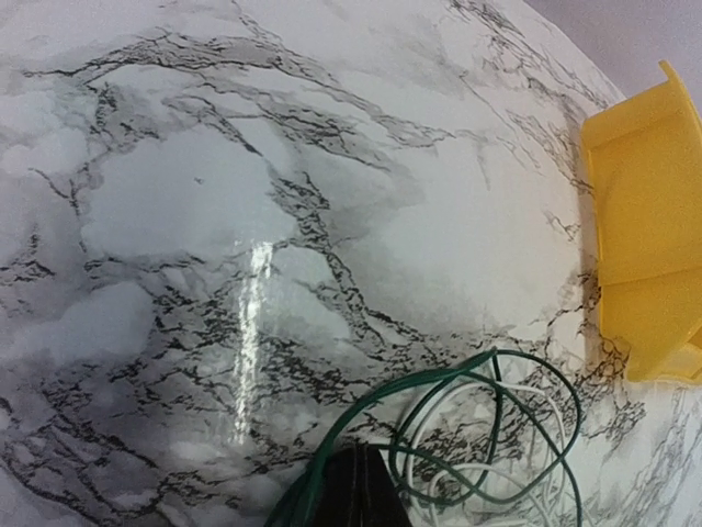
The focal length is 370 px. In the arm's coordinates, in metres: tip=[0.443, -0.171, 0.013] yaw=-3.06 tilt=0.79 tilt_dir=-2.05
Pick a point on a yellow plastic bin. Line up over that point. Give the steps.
Yellow plastic bin: pixel (642, 145)
Spot straight below the gripper: (361, 463)
Error right in the image ≈ 0.161 m
Error up in the image ≈ 0.133 m
Image right, in the arm's axes = (cos(yaw), sin(yaw)) = (cos(-3.06), sin(-3.06)) = (-0.997, -0.082)
Image up, in the arm's axes = (-sin(yaw), cos(yaw)) = (0.082, -0.997)
Move = error right × image right + error up × image up = 0.161 × (-0.997, -0.082) + 0.133 × (0.082, -0.997) = (-0.150, -0.146) m
New position = tip + move = (0.443, -0.171) + (-0.150, -0.146) = (0.293, -0.317) m
Length of the move = √((-0.150)² + (-0.146)²) = 0.209 m
Lined up before moving (within 0.02 m)? 0.209 ≥ 0.02, so no
